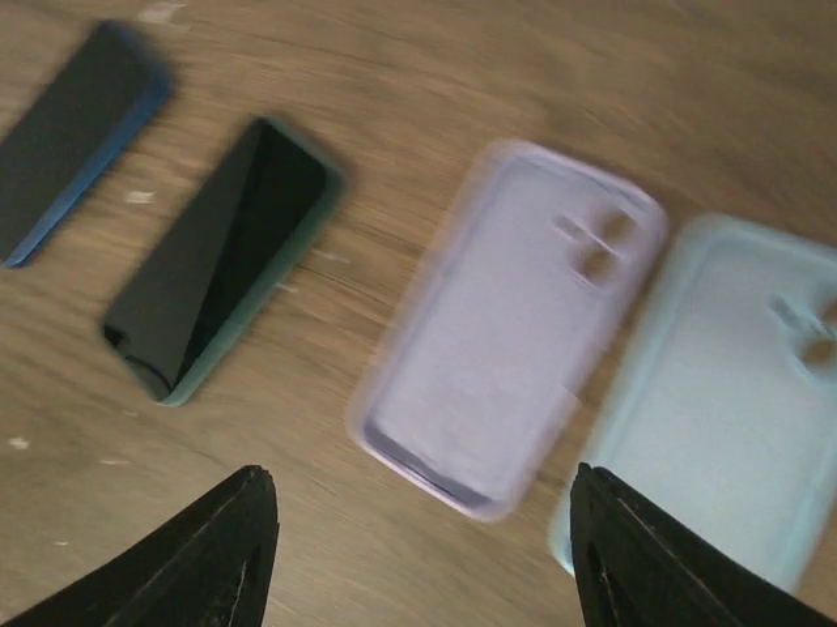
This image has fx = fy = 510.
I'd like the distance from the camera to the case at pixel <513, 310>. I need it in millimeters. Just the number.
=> 221
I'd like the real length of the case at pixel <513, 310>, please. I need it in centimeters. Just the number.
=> 15.6
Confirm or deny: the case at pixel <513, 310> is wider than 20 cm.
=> No
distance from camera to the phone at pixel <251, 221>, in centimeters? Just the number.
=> 25.3
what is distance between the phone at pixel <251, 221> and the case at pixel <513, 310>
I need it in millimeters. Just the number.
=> 135
